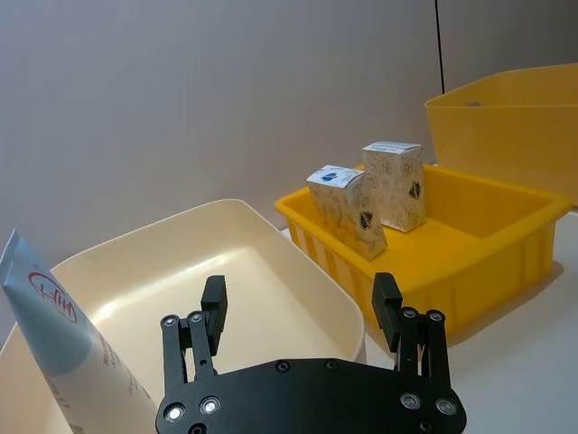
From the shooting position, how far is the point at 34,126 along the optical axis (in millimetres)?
378

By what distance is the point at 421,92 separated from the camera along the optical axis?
0.561 m

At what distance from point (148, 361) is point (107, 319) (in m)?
0.117

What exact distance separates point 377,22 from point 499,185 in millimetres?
303

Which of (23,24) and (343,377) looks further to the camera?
(23,24)

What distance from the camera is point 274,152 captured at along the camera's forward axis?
0.495 m

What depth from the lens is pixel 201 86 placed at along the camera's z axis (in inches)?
17.02

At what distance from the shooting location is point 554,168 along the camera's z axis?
380mm

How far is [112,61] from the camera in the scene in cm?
38.8

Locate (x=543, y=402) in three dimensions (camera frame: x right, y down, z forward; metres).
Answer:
(0.159, 0.115, 0.220)

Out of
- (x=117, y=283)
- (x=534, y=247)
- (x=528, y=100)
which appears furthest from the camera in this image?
(x=528, y=100)

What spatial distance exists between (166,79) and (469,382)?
0.421 m

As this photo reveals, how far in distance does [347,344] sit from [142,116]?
1.114 feet

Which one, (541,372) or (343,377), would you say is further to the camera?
(541,372)

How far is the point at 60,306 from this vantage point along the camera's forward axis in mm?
199

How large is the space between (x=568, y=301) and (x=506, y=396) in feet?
0.353

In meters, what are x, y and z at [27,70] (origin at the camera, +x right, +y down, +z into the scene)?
(-0.268, -0.152, 0.362)

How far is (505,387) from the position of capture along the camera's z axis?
23.4 centimetres

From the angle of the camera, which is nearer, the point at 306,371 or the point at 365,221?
the point at 306,371

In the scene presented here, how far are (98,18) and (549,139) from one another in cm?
49.2

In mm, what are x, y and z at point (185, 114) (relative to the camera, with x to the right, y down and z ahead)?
(-126, -128, 435)

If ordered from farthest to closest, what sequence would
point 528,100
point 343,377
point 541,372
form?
point 528,100 > point 541,372 > point 343,377

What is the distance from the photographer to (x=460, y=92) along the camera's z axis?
544mm
